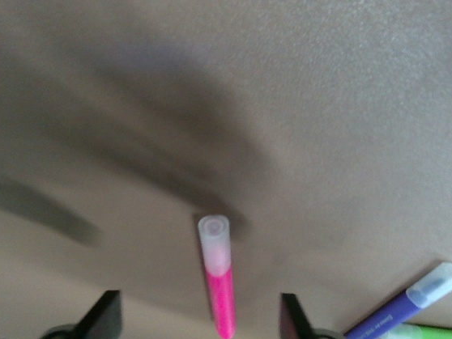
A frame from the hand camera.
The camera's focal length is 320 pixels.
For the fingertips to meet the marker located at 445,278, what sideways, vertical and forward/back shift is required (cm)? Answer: 15.5 to the right, 0.7 up, 3.6 forward
